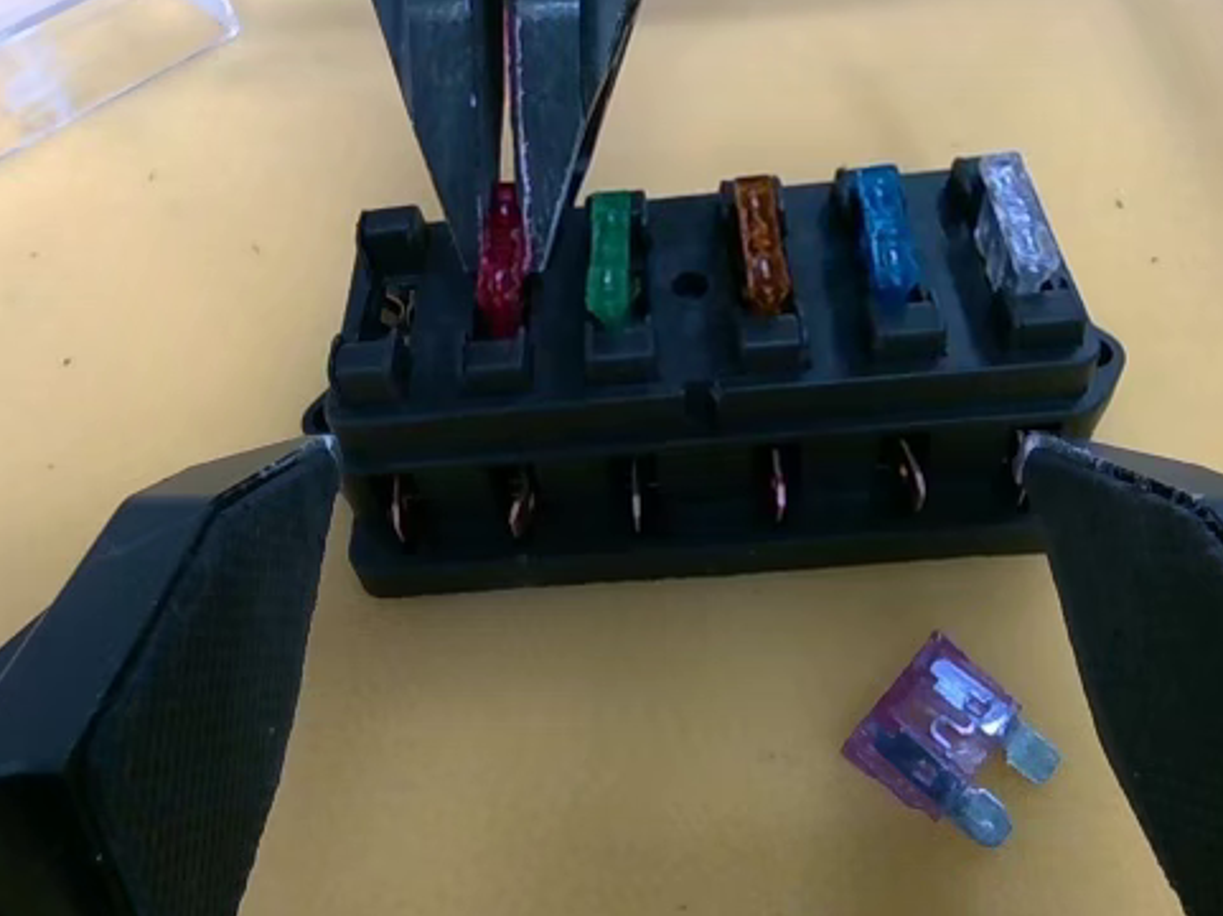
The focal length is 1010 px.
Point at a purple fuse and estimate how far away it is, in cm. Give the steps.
Position in the image: (944, 716)
Edges: (912, 805), (1005, 690)
Span in pixels = √((1005 - 912)² + (805 - 690)²) = 148 px
True span ≈ 1.7 cm
Depth = focal length · true span / span in pixels = 1010 · 1.7 / 148 = 11.6 cm
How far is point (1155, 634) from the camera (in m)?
0.078
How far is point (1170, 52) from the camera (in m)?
0.190
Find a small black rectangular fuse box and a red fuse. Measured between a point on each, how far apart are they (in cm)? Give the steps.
Small black rectangular fuse box: pixel (830, 418), depth ≈ 11.9 cm
Red fuse: pixel (502, 263), depth ≈ 12.4 cm
Difference across the image ≈ 4.4 cm
Depth difference = 12.4 - 11.9 = 0.5 cm
Distance = √(difference across the image² + depth difference²) = √(4.4² + 0.5²) = 4.4 cm
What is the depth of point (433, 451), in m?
0.121
